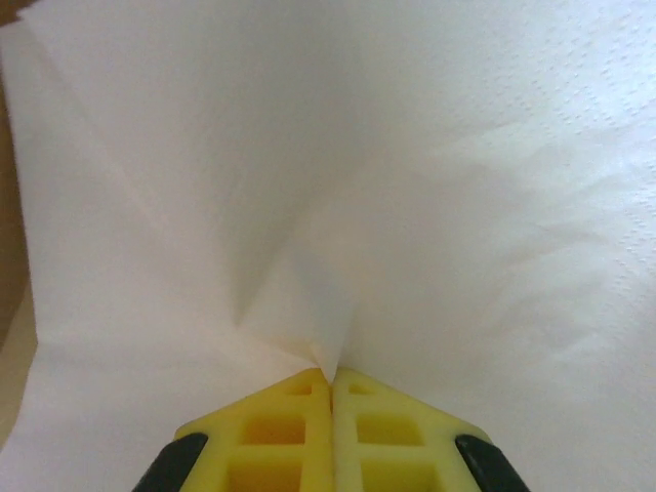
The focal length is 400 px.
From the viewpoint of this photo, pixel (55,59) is 9 cm away.
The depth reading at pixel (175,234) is 11 cm.
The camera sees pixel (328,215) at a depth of 10 cm.
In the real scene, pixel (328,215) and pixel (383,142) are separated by 2 cm, point to point.
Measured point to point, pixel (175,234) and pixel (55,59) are 5 cm apart.
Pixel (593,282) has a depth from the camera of 10 cm.
